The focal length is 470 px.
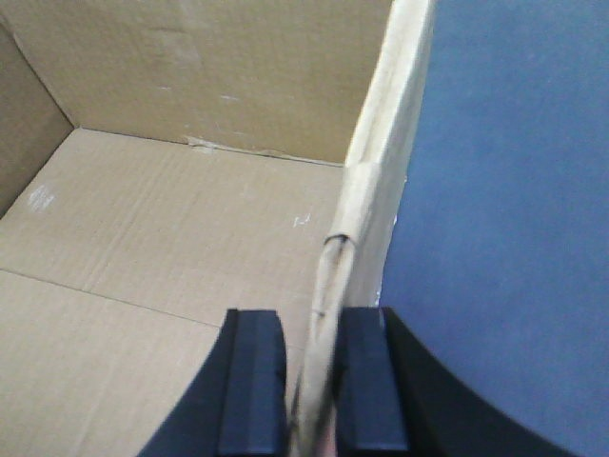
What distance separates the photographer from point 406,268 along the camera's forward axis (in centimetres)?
42.7

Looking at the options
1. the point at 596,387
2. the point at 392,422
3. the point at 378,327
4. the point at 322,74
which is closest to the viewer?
the point at 392,422

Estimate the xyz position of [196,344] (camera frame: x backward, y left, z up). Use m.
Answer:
(-0.290, 0.066, -0.081)

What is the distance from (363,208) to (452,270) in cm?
39.2

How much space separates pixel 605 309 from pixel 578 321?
27 millimetres

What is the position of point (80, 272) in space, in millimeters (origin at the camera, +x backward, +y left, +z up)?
(-334, 158, -43)

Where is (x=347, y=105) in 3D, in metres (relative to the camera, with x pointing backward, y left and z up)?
(-0.315, -0.029, 0.072)

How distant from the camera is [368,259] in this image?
0.472 feet

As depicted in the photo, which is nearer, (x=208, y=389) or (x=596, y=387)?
(x=208, y=389)

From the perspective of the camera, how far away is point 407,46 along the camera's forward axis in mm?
120

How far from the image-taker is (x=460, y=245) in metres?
0.484

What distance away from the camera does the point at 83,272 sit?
13.12 inches

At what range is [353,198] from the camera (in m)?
0.106

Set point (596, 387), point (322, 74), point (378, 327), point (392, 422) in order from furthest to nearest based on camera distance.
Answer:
point (596, 387) > point (322, 74) > point (378, 327) > point (392, 422)

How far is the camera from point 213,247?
13.07 inches

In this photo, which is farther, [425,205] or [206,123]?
[425,205]

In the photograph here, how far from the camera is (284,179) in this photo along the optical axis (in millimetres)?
356

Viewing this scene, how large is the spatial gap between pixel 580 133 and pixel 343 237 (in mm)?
570

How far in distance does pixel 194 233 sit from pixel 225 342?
0.254 meters

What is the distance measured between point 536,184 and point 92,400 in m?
0.479

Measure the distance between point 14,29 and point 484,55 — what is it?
57.4 cm

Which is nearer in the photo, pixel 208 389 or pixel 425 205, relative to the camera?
pixel 208 389

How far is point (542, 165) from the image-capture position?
0.545 metres
